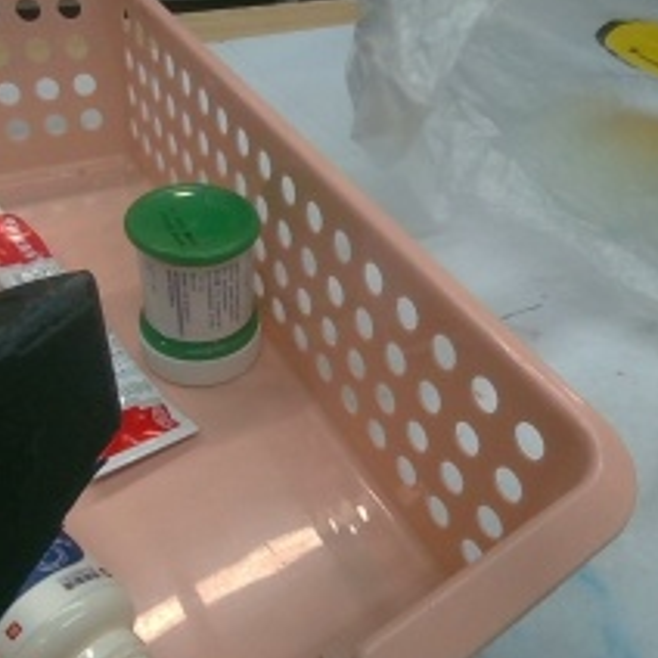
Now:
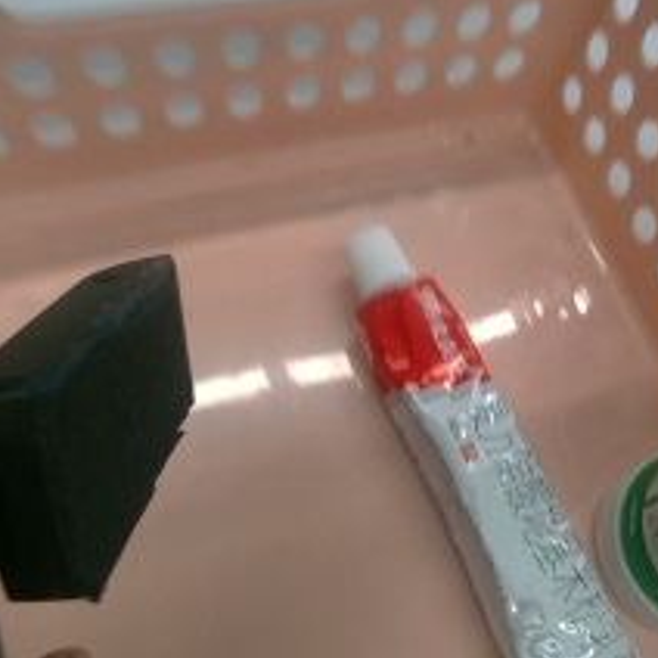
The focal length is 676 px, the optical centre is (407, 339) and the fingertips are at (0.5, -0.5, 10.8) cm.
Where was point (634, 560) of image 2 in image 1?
[145, 329]
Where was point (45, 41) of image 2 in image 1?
out of view
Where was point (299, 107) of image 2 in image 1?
out of view
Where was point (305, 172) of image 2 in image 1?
out of view
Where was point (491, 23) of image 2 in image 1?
[61, 89]
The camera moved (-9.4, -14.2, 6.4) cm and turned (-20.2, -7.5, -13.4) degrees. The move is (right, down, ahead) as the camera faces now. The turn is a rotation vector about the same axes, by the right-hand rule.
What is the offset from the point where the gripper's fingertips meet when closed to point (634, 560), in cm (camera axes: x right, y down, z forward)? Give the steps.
Same point in image 1: (145, 329)
Lens distortion: small
Without the rotation = (145, 329) rotated by (20.2, 7.5, 13.4) degrees = (263, 31)
Disparity in y = 31 − 560 = -529 px
Pixels from centre = 31 − 339 = -308 px
Depth = (focal length × move down − pixels from centre × move ahead) ÷ disparity = (676 × (-14.2) − (-308) × 6.4) ÷ (-529) = (-9599.2 − (-1971.2)) ÷ (-529) = -7628 ÷ (-529) = 14.4 cm
Right of the camera = (x − centre x) × depth ÷ focal length = (634 − 407) × 14.4 ÷ 676 = 4.8 cm
Down from the camera = (y − centre y) × depth ÷ focal length = (560 − 339) × 14.4 ÷ 676 = 4.7 cm
Offset = (right, down, depth) − fingertips = (4.8, 4.7, 14.4) − (0.5, -0.5, 10.8) = (4.3, 5.2, 3.6) cm
If I closed now, would that point be between the fingertips? no
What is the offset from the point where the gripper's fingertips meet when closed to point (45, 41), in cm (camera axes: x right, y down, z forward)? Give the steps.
Same point in image 1: out of view, so can't triangulate
Depth ≈ 13.7 cm
Right of the camera = (x − centre x) × depth ÷ focal length = (45 − 407) × 13.7 ÷ 676 = -7.3 cm
Down from the camera = (y − centre y) × depth ÷ focal length = (41 − 339) × 13.7 ÷ 676 = -6.0 cm
Offset = (right, down, depth) − fingertips = (-7.3, -6.0, 13.7) − (0.5, -0.5, 10.8) = (-7.8, -5.5, 2.9) cm
If I closed now, would that point be between the fingertips? no
